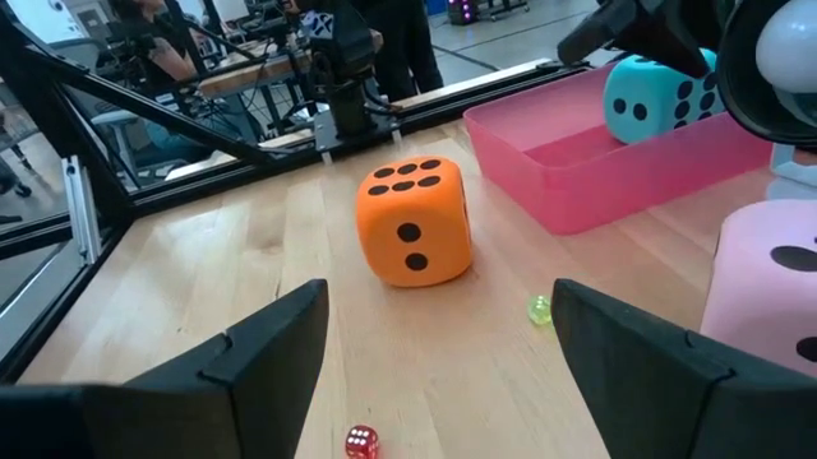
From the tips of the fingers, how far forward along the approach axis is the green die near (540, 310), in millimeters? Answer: 140 millimeters
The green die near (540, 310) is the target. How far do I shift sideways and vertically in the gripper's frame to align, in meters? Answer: right: 0.077 meters; down: 0.092 meters
